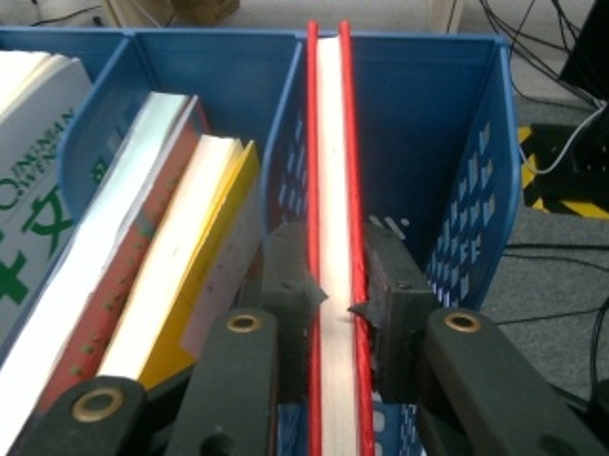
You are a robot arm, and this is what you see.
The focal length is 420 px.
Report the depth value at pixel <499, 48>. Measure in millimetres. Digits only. 168
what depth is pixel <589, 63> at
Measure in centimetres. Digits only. 112.1
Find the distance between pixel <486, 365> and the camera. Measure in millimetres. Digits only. 61
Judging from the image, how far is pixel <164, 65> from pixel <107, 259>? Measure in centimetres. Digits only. 10.1
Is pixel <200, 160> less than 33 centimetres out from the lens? yes
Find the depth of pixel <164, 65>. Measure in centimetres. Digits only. 20.0
